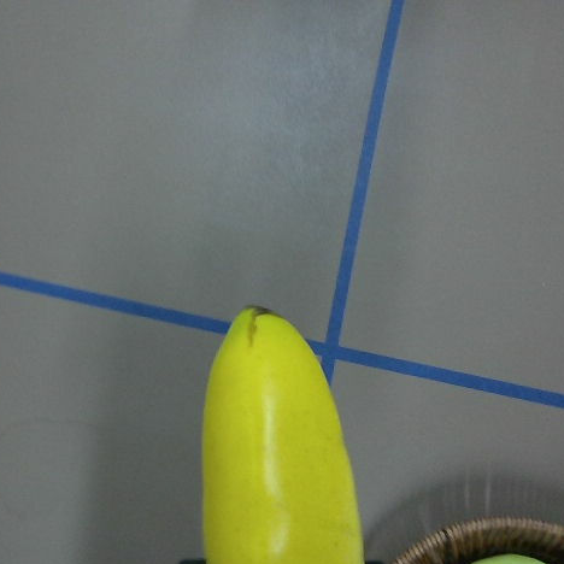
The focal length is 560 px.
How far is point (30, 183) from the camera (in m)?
0.44
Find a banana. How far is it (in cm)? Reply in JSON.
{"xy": [282, 518], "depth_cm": 13.4}
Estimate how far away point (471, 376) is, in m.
0.41
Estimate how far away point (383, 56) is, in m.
0.45
